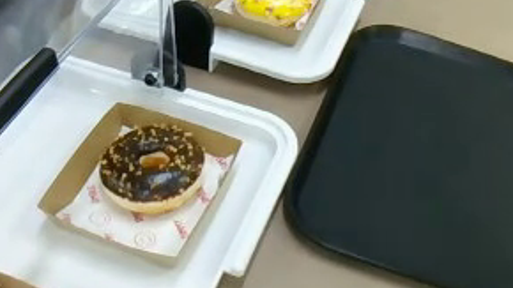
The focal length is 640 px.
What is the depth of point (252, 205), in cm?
54.3
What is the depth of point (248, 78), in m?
0.679
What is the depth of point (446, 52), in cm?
72.4
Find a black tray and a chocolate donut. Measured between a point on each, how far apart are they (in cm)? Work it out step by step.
Black tray: pixel (430, 175), depth ≈ 60.0 cm
Chocolate donut: pixel (151, 166), depth ≈ 55.6 cm
Gap across the image ≈ 26.5 cm
Depth gap = 60.0 − 55.6 = 4.4 cm
Straight-line distance = √(gap across the image² + depth gap²) = √(26.5² + 4.4²) = 26.9 cm
